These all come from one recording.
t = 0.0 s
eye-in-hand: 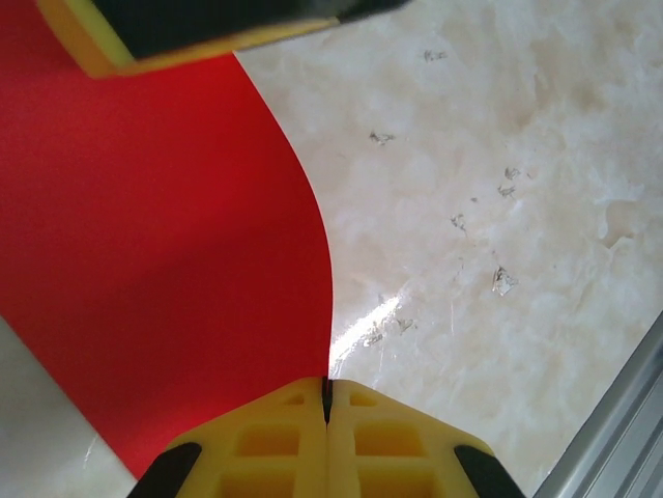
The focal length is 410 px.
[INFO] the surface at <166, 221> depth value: 12.4cm
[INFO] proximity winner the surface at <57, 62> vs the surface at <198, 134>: the surface at <57, 62>
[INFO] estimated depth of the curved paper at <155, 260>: 12.3cm
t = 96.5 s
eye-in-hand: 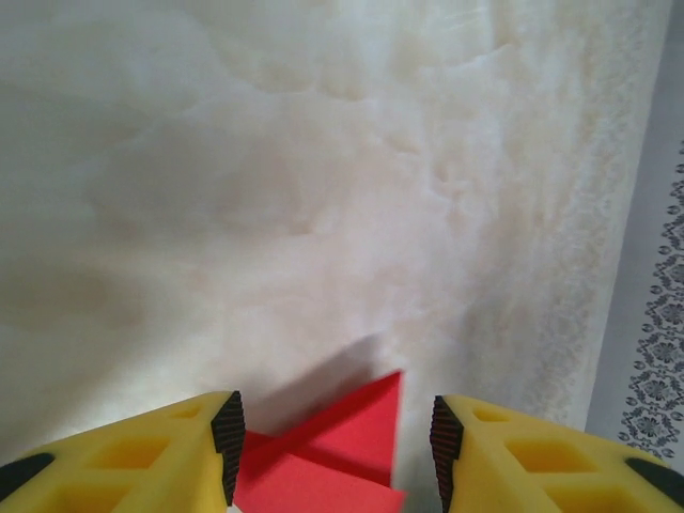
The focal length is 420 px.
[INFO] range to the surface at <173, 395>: 11.0cm
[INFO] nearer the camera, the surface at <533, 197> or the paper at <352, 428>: the paper at <352, 428>
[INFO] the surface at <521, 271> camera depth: 29.3cm
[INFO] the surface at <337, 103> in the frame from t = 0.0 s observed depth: 16.7cm
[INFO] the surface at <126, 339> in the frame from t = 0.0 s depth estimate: 12.4cm
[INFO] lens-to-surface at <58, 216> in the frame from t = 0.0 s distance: 11.4cm
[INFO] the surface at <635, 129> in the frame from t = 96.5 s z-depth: 51.2cm
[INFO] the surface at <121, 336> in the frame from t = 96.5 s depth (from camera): 9.7cm
